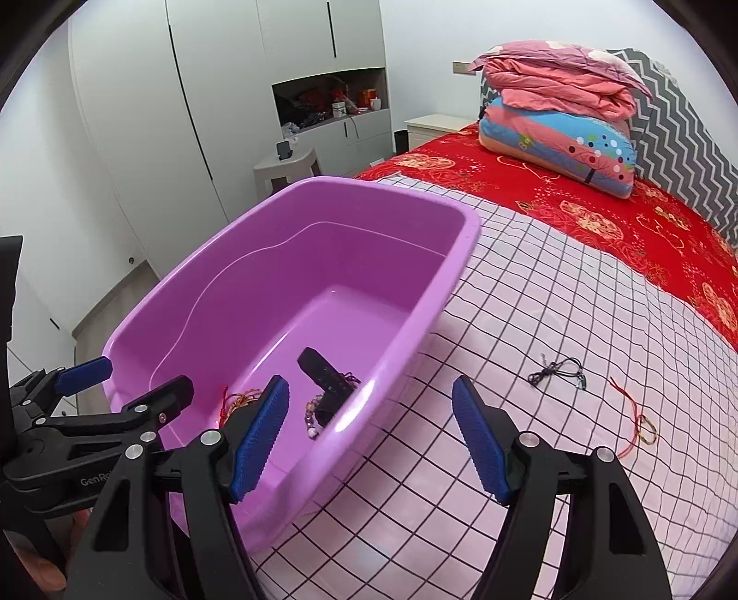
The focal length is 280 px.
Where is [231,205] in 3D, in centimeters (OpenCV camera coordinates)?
(-80.3, -63.0, 141.3)

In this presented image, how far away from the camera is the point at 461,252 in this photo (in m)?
0.218

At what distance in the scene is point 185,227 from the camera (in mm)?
1258

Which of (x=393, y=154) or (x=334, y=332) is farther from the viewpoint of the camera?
(x=393, y=154)

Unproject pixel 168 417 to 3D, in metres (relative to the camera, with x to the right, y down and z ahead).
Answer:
(-0.100, 0.051, 0.107)

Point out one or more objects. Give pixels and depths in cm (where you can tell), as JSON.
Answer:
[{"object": "purple plastic tub", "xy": [443, 296], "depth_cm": 19.1}, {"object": "black watch", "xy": [325, 376], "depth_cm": 23.6}, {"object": "red string bracelet", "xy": [639, 423]}, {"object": "white checked cloth", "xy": [431, 461], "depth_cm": 28.0}, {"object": "black cord necklace", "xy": [558, 372]}, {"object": "red bedspread", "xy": [600, 217], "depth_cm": 60.3}]

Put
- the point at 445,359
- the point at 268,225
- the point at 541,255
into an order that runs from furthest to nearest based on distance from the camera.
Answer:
the point at 541,255 → the point at 445,359 → the point at 268,225

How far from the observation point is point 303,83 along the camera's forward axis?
1.527 meters

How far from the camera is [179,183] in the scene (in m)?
1.102

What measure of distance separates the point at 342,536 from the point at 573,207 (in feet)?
3.027

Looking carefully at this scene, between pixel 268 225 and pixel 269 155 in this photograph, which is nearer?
pixel 268 225

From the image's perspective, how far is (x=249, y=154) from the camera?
4.311 feet

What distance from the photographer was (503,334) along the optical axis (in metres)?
0.377

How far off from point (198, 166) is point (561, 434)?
169.8 centimetres

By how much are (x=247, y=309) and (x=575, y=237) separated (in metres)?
0.698

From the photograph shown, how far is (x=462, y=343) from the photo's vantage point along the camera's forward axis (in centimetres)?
37.6

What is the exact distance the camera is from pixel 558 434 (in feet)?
0.903

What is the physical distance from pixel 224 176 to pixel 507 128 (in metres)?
1.396
